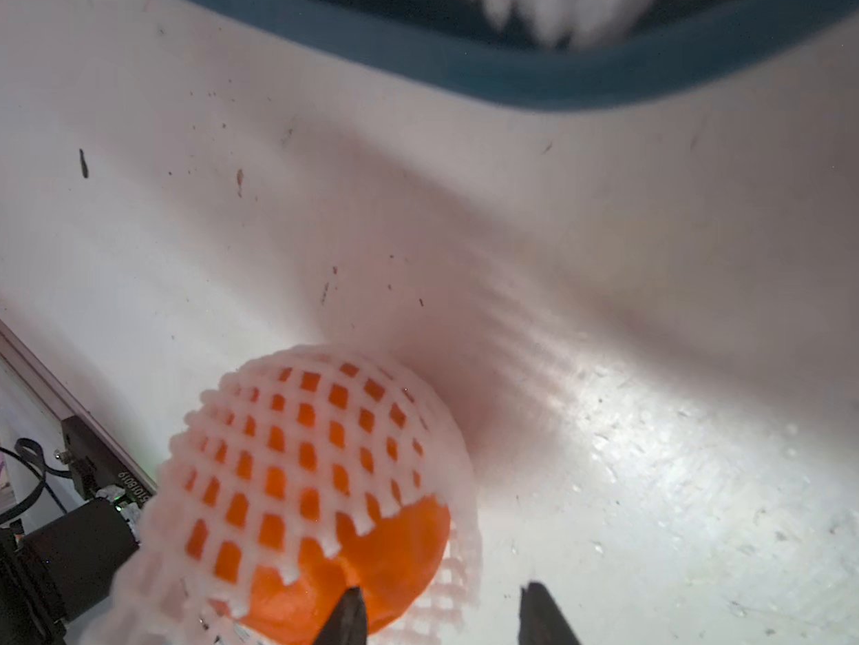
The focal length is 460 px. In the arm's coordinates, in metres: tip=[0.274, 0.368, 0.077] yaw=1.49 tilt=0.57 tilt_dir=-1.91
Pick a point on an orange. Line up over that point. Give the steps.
Orange: pixel (383, 563)
Going straight down, the gripper lands at: (559, 458)
Error right in the image: about -0.027 m
Error up in the image: about -0.010 m
Image right, in the arm's axes = (cos(yaw), sin(yaw)) = (cos(1.49), sin(1.49)) = (0.081, 0.997)
Image up, in the arm's axes = (-sin(yaw), cos(yaw)) = (-0.997, 0.081)
Move = error right * image right + error up * image up = -0.027 * (0.081, 0.997) + (-0.010) * (-0.997, 0.081) = (0.008, -0.028) m
Target = tip + move = (0.274, 0.368) + (0.008, -0.028) = (0.282, 0.340) m
Distance to move = sqrt(0.008^2 + (-0.028)^2) = 0.029 m
Lined up before moving (within 0.02 m)? 0.029 >= 0.02, so no
